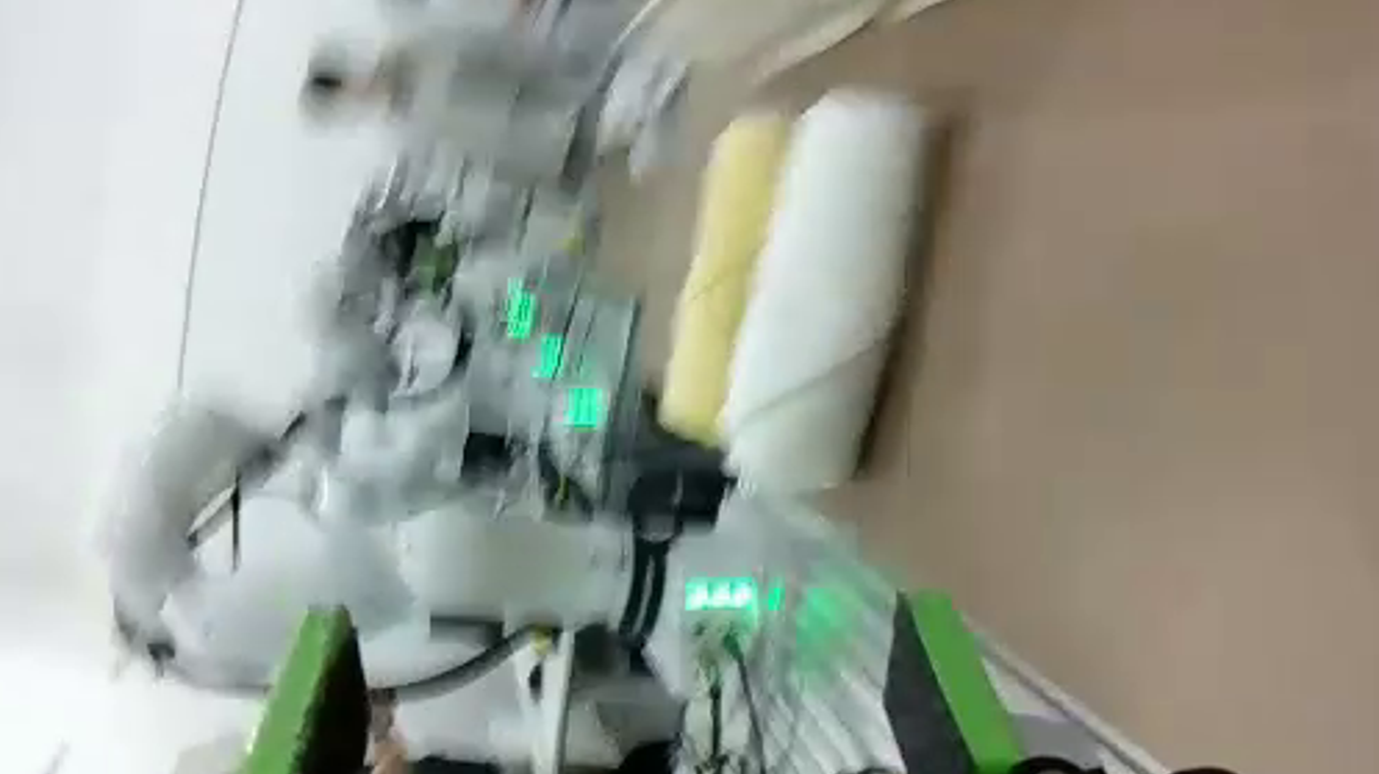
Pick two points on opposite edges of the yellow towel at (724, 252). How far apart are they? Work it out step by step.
Real size ≈ 23.5 cm
Edges: (684, 434), (756, 115)
Size in the image = √((756 − 684)² + (434 − 115)²) = 327 px
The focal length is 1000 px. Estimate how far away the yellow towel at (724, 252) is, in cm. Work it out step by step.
Distance from the camera = focal length × real size ÷ size in the image = 1000 × 23.5 ÷ 327 = 71.9 cm
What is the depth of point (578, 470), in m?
2.241
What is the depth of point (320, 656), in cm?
12.2
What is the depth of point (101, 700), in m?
3.936
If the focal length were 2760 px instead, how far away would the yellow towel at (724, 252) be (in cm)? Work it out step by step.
Distance from the camera = focal length × real size ÷ size in the image = 2760 × 23.5 ÷ 327 = 198.3 cm
